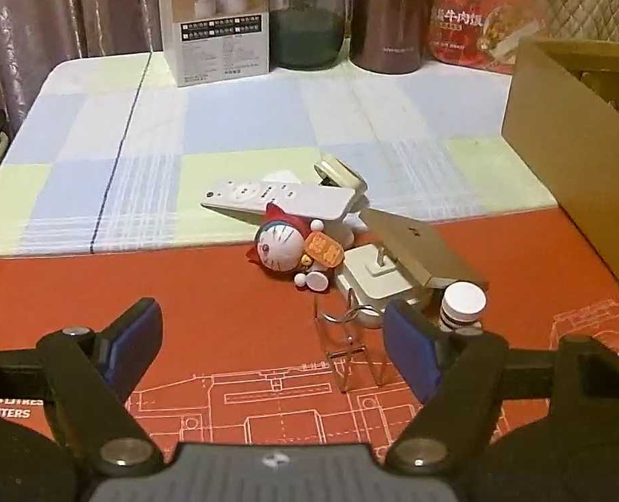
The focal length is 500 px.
### What's the distance to point <559, 23> from the camera position?
A: 140 cm B: 259 cm C: 75 cm D: 481 cm
C: 75 cm

### For this image, is the camera closer to point <616, 232> or not, when compared with point <145, 381>?
A: No B: Yes
A: No

### Tell me the distance between the camera and point <367, 500>.
A: 3 cm B: 1 cm C: 6 cm
C: 6 cm

### Point <98, 324> — depth?
A: 73 cm B: 36 cm
B: 36 cm

### Please tell me the depth of point <56, 19> as seen from the camera.
A: 277 cm B: 133 cm
B: 133 cm

